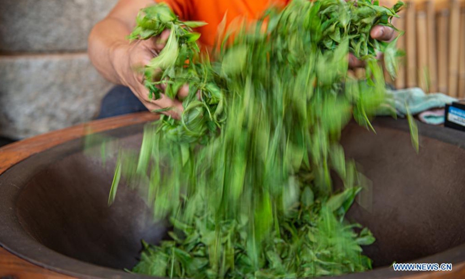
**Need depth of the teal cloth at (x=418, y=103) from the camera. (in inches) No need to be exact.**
49 in.

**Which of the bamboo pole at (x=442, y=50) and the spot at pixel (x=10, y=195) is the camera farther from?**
The bamboo pole at (x=442, y=50).

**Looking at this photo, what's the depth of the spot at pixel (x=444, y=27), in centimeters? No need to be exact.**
214 cm.

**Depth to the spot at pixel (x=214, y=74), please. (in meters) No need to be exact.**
0.94 m.

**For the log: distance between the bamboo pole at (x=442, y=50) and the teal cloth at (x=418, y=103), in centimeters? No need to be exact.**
100 cm.

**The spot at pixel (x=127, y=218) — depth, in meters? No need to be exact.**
1.17 m.

